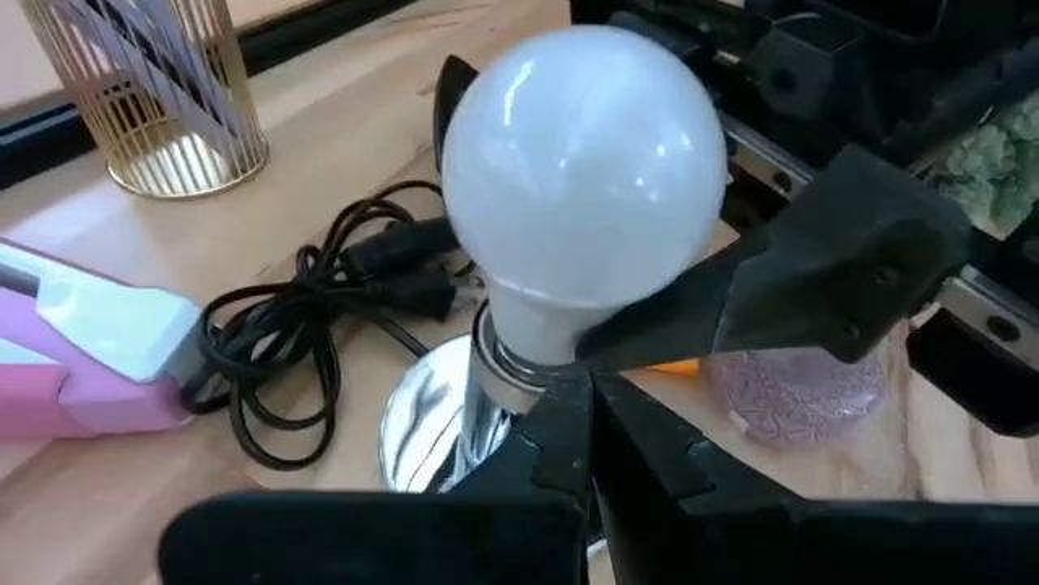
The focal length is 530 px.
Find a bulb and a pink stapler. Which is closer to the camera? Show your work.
Bulb: at (586, 140), depth ≈ 8.2 cm
Pink stapler: at (99, 355), depth ≈ 16.7 cm
Depths: 8.2 < 16.7
Answer: bulb
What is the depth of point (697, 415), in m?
0.221
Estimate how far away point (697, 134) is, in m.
0.087
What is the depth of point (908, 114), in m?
0.128
